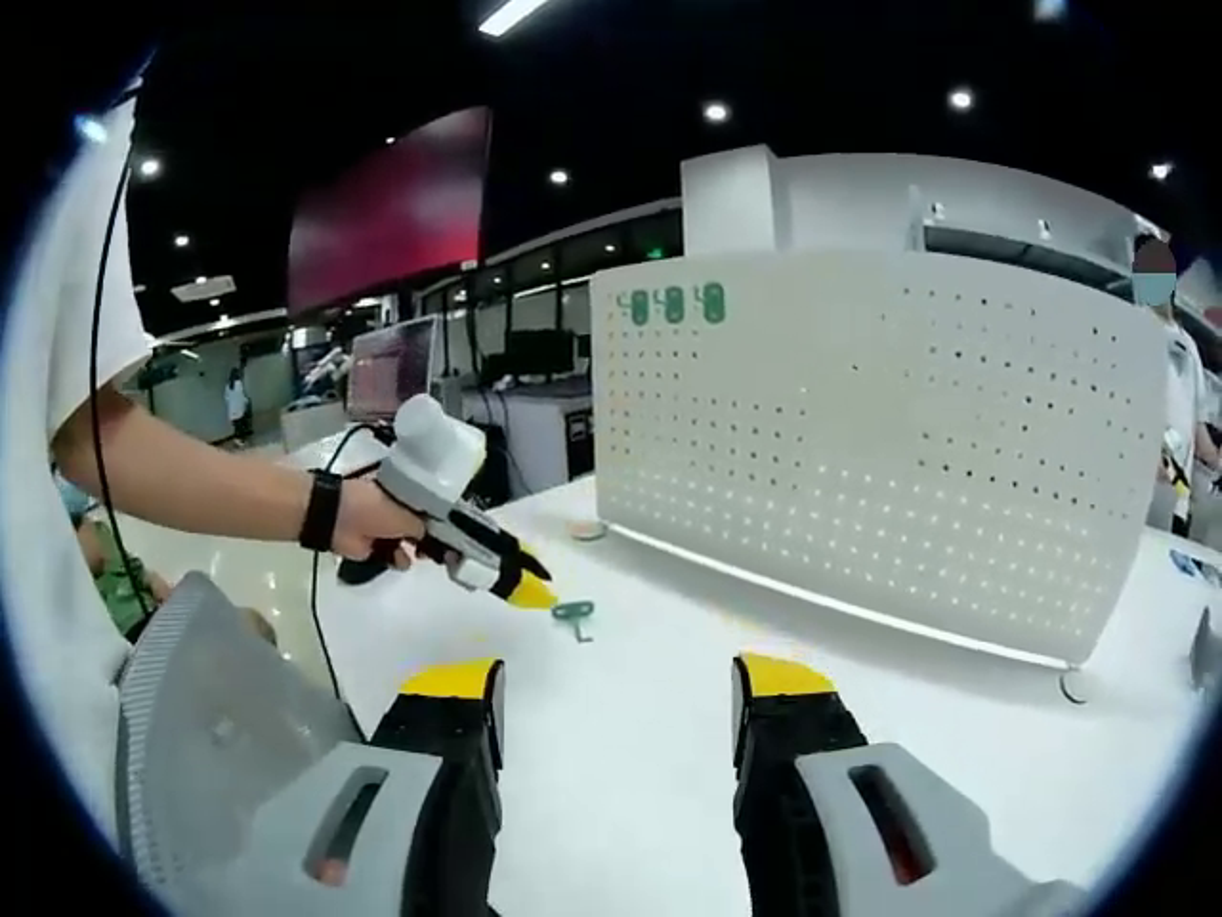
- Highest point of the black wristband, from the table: 19.1 cm.
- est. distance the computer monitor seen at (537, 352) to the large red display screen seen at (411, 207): 251.2 cm.
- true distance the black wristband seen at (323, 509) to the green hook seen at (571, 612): 25.6 cm.
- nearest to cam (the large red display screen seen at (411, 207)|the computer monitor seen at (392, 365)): The large red display screen.
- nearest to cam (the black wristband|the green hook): The black wristband.
